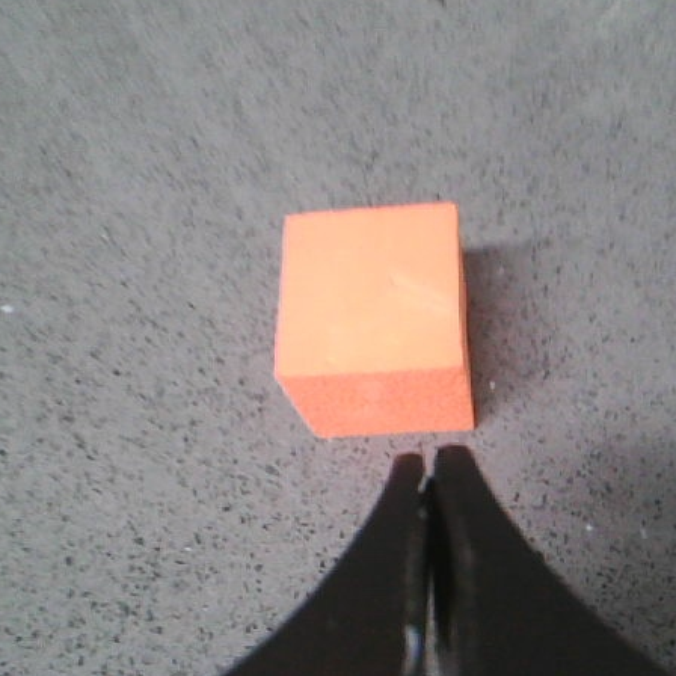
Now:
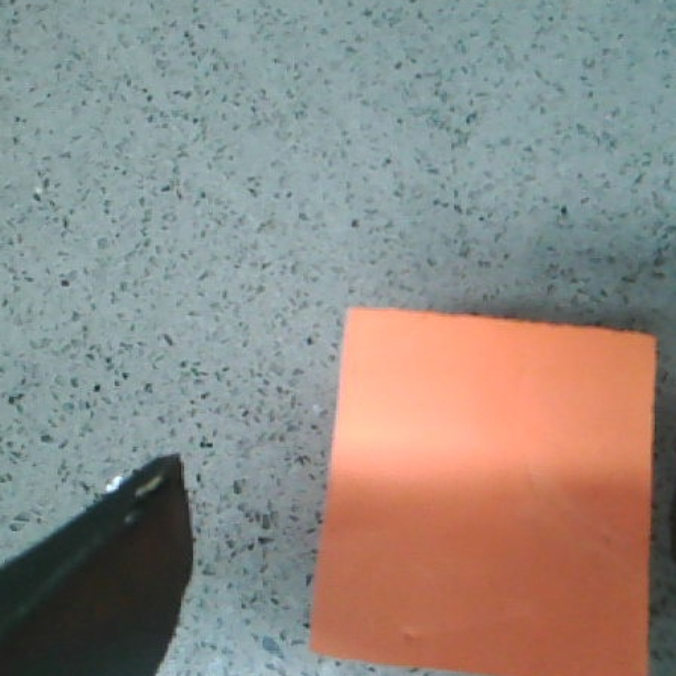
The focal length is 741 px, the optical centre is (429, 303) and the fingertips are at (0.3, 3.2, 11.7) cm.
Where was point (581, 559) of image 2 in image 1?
[422, 309]
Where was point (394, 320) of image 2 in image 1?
[312, 218]
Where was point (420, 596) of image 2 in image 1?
[334, 342]
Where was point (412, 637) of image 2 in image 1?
[331, 362]
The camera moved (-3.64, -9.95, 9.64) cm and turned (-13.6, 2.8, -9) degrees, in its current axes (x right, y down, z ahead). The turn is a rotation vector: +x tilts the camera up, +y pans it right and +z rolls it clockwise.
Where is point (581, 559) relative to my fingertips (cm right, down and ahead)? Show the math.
Same point in image 1: (422, 309)
Lens distortion: small
With the camera's turn undone = (422, 309) rotated by (13.6, -2.8, 9) degrees = (398, 127)
Shift in y = 127 - 559 = -432 px
Pixels from centre = 127 - 303 = -176 px
Depth = (focal length * move down - pixels from centre * move ahead) / shift = (741 * (-9.95) - (-176) * 9.64) / (-432) = (-7372.95 - (-1696.64)) / (-432) = -5676.31 / (-432) = 13.1 cm
Right of the camera = (x - centre x) * depth / focal length = (581 - 429) * 13.1 / 741 = 2.7 cm
Down from the camera = (y - centre y) * depth / focal length = (559 - 303) * 13.1 / 741 = 4.5 cm
From the fingertips = (right, down, depth) - fingertips = (2.7, 4.5, 13.1) - (0.3, 3.2, 11.7) = (2.4, 1.3, 1.4) cm
Between the fingers? maybe
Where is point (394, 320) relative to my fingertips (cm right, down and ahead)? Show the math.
Same point in image 1: (312, 218)
Lens distortion: small
With the camera's turn undone = (312, 218) rotated by (13.6, -2.8, 9) degrees = (296, 8)
Shift in y = 8 - 320 = -312 px
Pixels from centre = 8 - 303 = -295 px
Depth = (focal length * move down - pixels from centre * move ahead) / shift = (741 * (-9.95) - (-295) * 9.64) / (-312) = (-7372.95 - (-2843.8)) / (-312) = -4529.15 / (-312) = 14.5 cm
Right of the camera = (x - centre x) * depth / focal length = (394 - 429) * 14.5 / 741 = -0.7 cm
Down from the camera = (y - centre y) * depth / focal length = (320 - 303) * 14.5 / 741 = 0.3 cm
From the fingertips = (right, down, depth) - fingertips = (-0.7, 0.3, 14.5) - (0.3, 3.2, 11.7) = (-1.0, -2.9, 2.8) cm
Between the fingers? no
